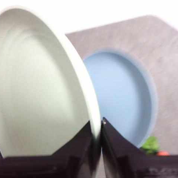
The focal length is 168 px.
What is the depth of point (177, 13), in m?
1.01
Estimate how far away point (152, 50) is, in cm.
65.1
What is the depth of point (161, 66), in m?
0.59
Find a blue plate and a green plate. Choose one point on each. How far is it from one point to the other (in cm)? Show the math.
Blue plate: pixel (125, 99), depth: about 31.2 cm
Green plate: pixel (36, 85), depth: about 17.6 cm
Difference across the image: about 11.7 cm
Depth difference = 31.2 - 17.6 = 13.6 cm
Total distance = sqrt(difference across the image^2 + depth difference^2) = sqrt(11.7^2 + 13.6^2) = 17.9 cm
